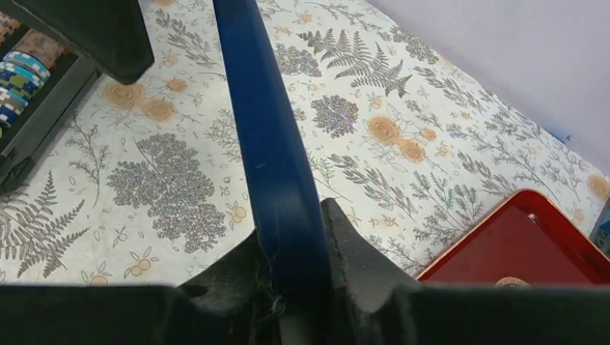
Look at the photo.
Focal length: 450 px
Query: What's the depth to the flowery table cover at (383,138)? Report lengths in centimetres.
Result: Around 51.6 centimetres
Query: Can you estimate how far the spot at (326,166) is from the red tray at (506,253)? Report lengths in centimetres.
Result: Around 21.0 centimetres
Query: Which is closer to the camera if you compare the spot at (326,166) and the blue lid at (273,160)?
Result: The blue lid at (273,160)
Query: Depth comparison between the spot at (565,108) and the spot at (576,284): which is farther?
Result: The spot at (565,108)
